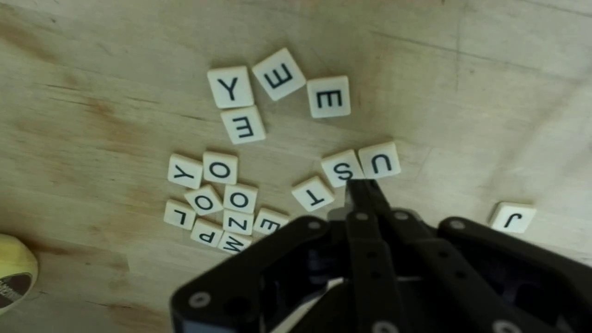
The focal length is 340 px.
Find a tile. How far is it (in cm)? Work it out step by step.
Pixel: (278, 73)
Edge pixels: (268, 57), (290, 93)
Size in pixels = sqrt((290 - 268)^2 + (93 - 57)^2) = 42 px
Actual size ≈ 1.9 cm
Depth = focal length * actual size / size in pixels = 340 * 1.9 / 42 = 15.4 cm
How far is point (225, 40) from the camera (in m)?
0.15
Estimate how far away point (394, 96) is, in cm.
15.7
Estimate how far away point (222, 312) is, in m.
0.08
